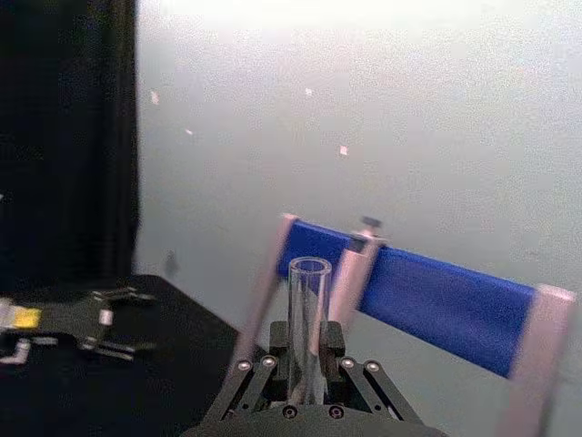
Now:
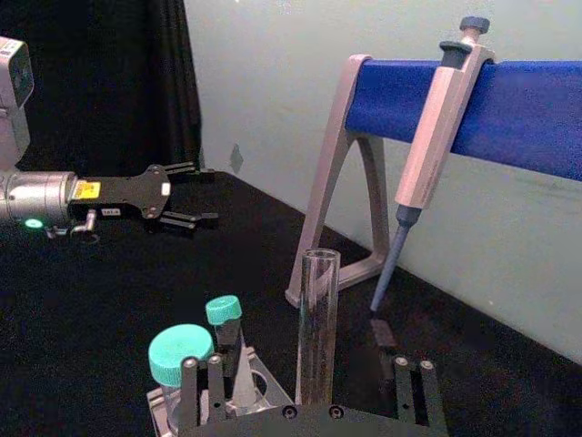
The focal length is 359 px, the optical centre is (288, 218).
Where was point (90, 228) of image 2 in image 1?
[21, 360]
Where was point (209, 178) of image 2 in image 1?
[148, 304]
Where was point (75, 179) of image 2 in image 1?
[12, 306]
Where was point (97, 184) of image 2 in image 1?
[36, 312]
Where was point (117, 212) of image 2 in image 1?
[53, 341]
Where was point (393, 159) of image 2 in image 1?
hidden
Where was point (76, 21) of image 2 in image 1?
[26, 126]
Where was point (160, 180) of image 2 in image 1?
[100, 307]
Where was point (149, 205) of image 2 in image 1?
[87, 335]
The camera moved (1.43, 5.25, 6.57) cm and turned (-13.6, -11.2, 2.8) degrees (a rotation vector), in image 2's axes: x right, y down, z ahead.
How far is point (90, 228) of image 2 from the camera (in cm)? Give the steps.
Match in image 1: (21, 360)
Lens distortion: small
Corrected for the turn = (21, 360) rotated by (13.6, 11.2, -2.8) degrees = (133, 268)
Shift in x = 133 - 90 = 43 px
Pixels from centre = 133 - 288 = -155 px
Depth = (focal length * move right - pixels from centre * move ahead) / shift = (359 * 1.43 - (-155) * 6.57) / 43 = (513.37 - (-1018.35)) / 43 = 1531.72 / 43 = 35.6 cm
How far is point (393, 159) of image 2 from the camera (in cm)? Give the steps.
Match in image 1: hidden, so can't triangulate
Depth by eye ≈ 48.1 cm
